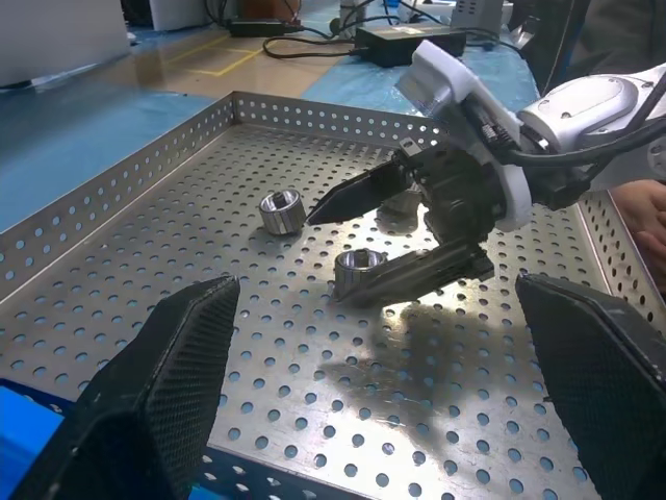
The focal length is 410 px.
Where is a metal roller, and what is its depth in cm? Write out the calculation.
Pixel: (283, 213)
Edge pixels: (277, 191), (288, 234)
Size in pixels = sqrt((288 - 277)^2 + (234 - 191)^2) = 44 px
Actual size: about 3.6 cm
Distance = focal length * actual size / size in pixels = 410 * 3.6 / 44 = 33.5 cm
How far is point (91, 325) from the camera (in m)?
0.246
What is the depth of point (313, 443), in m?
0.193
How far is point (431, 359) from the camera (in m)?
0.233
